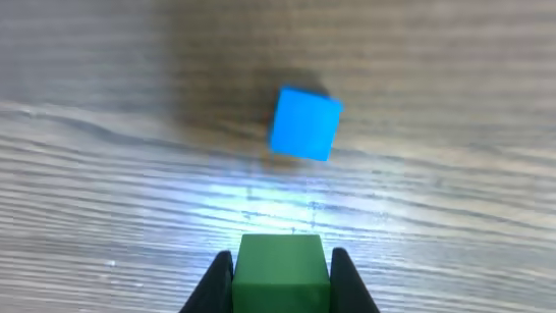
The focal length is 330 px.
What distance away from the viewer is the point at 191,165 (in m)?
0.17

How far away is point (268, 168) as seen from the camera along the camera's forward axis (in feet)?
0.56

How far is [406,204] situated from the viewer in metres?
0.18

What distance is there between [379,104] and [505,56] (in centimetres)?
6.3

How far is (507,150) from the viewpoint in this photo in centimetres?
17.3

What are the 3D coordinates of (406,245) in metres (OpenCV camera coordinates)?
(0.071, 0.049, 0.184)

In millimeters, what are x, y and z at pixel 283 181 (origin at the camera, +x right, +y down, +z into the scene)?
(3, 13, 174)

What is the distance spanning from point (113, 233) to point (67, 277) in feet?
0.13

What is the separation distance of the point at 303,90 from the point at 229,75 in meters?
0.04

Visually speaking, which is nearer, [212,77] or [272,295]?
[272,295]

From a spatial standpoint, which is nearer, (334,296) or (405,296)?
(334,296)

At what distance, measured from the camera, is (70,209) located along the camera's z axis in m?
0.17

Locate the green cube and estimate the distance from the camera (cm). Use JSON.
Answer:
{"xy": [281, 277], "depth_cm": 8.4}

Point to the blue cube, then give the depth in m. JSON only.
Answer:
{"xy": [306, 123], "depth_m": 0.141}

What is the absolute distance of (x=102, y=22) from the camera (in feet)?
0.51

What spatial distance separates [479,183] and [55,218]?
228 mm

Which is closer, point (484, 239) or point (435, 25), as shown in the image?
point (435, 25)

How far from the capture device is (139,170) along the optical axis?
0.17m

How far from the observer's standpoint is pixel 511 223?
182 mm
